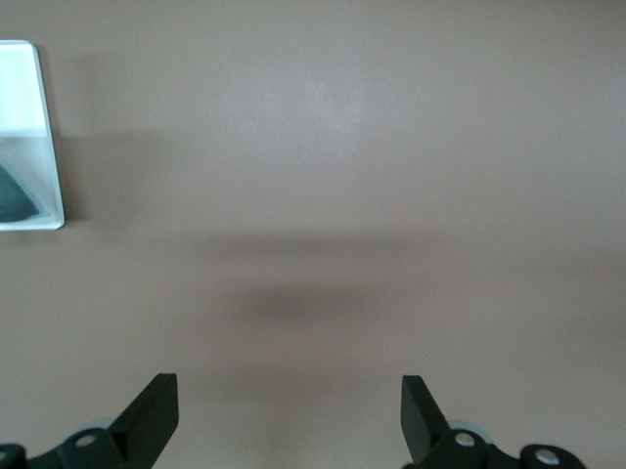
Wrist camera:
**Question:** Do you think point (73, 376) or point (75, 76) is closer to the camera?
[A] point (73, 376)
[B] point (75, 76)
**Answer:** [B] point (75, 76)

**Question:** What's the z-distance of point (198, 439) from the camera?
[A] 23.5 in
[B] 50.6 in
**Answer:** [A] 23.5 in

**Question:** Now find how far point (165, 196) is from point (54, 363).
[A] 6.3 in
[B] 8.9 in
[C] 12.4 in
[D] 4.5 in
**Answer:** [C] 12.4 in

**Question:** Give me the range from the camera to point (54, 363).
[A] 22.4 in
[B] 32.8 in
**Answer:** [A] 22.4 in

